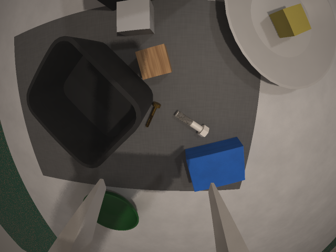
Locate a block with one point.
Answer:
[154, 61]

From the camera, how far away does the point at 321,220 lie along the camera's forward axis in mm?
290

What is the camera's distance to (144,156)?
0.23 meters

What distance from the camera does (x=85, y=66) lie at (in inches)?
7.12

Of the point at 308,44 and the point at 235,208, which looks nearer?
the point at 308,44

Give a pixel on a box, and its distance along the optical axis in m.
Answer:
(216, 164), 0.192 m

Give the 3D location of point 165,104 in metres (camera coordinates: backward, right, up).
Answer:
(-0.197, -0.003, 0.025)

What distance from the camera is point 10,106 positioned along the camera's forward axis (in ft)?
0.69

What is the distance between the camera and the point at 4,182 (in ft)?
5.00

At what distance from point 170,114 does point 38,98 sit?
0.505 feet

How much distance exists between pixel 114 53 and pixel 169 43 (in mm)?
63

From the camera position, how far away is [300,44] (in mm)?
152

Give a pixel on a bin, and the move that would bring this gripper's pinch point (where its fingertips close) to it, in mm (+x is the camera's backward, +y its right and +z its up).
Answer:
(87, 99), offset (-66, -92, 83)

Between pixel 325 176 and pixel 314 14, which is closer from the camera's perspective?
pixel 314 14

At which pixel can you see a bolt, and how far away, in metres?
[152,112], 0.195 metres

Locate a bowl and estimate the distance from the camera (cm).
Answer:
(117, 212), 27.0 cm

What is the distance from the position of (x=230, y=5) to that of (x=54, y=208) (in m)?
0.48

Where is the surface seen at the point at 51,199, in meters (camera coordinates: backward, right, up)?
(-0.287, -0.253, -0.159)

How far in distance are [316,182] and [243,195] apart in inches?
6.78

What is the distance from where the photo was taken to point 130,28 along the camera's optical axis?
0.454 feet

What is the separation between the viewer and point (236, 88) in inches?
7.29
